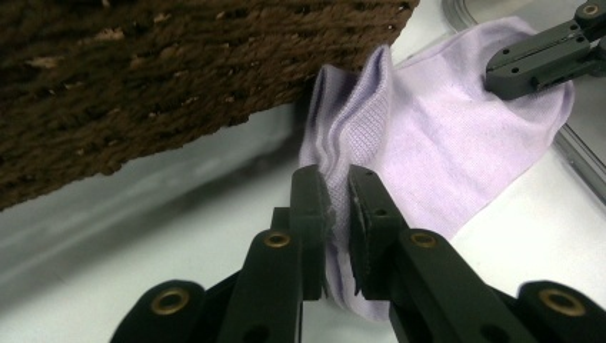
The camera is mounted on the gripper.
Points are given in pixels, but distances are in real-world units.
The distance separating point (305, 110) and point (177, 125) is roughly 5.9 cm.
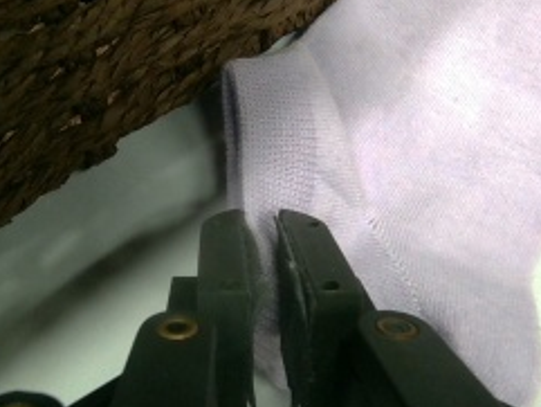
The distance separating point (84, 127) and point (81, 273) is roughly 3.2 cm.
